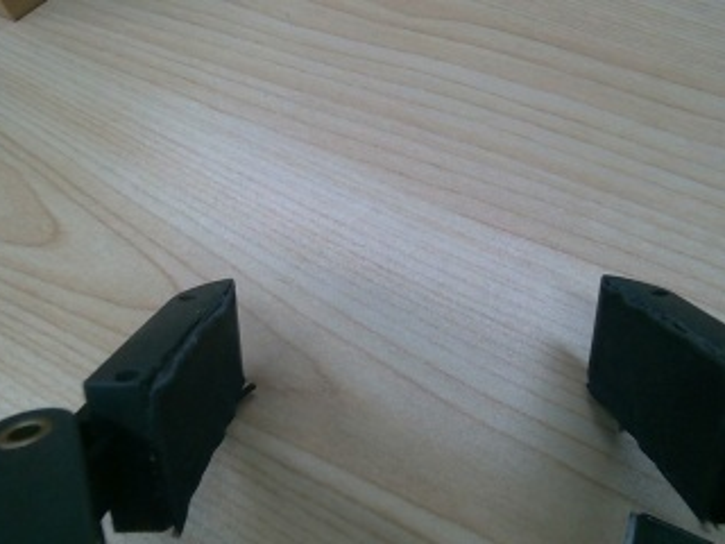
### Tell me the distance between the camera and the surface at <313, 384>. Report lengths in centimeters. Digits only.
10.4

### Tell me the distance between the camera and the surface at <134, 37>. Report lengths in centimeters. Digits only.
16.1

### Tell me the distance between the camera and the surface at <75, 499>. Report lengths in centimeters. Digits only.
4.9

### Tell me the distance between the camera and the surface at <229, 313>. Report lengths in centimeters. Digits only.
8.4

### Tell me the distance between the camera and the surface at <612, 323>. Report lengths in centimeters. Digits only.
8.2

